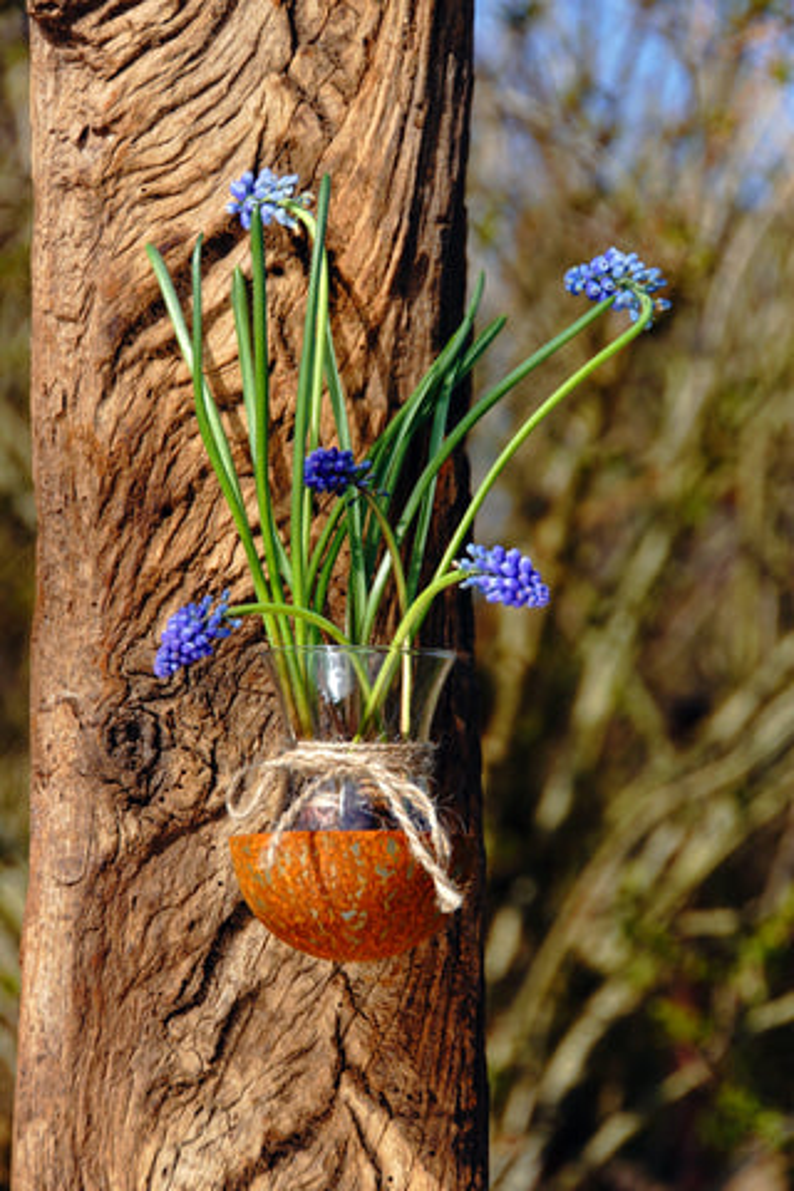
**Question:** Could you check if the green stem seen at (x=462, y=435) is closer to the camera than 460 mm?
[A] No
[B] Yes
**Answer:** [A] No

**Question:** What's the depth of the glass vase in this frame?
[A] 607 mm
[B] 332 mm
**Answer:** [A] 607 mm

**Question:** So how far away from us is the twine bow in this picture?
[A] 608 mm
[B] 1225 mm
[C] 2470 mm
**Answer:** [A] 608 mm

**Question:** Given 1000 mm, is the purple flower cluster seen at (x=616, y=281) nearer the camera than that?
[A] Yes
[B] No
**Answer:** [A] Yes

